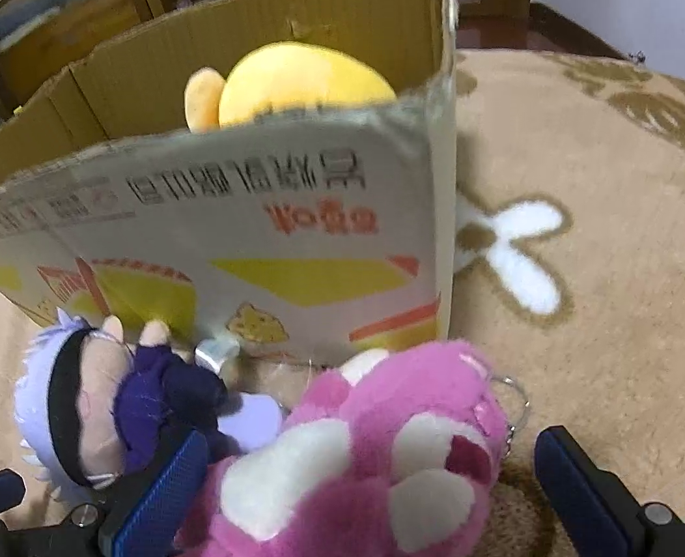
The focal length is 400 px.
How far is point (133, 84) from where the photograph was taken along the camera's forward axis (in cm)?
21.0

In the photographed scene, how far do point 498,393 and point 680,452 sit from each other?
0.267ft

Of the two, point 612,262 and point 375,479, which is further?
point 612,262

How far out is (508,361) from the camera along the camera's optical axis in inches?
5.54

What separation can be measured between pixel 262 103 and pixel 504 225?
12.2cm

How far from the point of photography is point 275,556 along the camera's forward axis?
7.5 cm

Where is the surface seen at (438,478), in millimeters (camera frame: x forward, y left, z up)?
(71, -19, -39)

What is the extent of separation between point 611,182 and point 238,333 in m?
0.202

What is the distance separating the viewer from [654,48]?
2.918 feet

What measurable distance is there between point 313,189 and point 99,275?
0.308ft

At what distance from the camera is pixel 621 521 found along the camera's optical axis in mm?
54

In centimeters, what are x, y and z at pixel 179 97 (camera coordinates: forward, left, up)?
(21.8, 10.2, 11.4)

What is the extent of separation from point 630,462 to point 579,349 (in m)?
0.050

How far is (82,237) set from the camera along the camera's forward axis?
106mm

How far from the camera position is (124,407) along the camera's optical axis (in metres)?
0.126

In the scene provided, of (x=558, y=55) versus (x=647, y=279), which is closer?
(x=647, y=279)

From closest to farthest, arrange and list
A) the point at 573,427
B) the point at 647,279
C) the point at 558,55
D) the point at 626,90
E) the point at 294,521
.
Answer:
the point at 294,521 → the point at 573,427 → the point at 647,279 → the point at 626,90 → the point at 558,55

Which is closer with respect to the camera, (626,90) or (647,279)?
(647,279)

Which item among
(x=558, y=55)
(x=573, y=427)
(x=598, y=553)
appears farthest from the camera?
(x=558, y=55)

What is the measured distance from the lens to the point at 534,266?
16.3 centimetres

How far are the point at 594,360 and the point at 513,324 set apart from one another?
3.7 centimetres

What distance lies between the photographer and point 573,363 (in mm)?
133

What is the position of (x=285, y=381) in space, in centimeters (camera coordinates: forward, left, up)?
(15.5, 2.3, -4.0)
